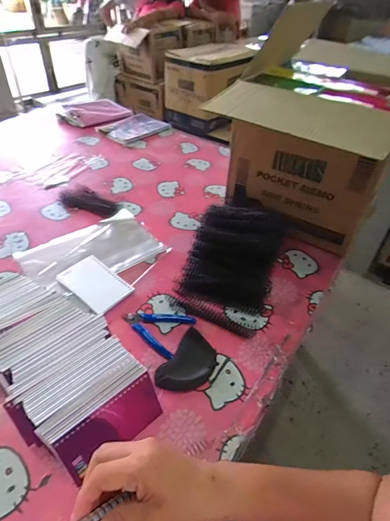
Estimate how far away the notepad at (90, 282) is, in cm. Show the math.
Opposite edges: (56, 277), (134, 291)
True span across the line of sight ≈ 14.7 cm
Apparent span = √((134 − 56)² + (291 − 277)²) = 79 px
Focal length ≈ 340 px
Distance from the camera = focal length × true span ÷ apparent span = 340 × 14.7 ÷ 79 = 63.3 cm
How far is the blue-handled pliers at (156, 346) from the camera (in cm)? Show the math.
Opposite edges: (125, 320), (196, 320)
True span across the line of sight ≈ 12.0 cm
Apparent span = 196 − 125 = 71 px
Distance from the camera = focal length × true span ÷ apparent span = 340 × 12.0 ÷ 71 = 57.5 cm
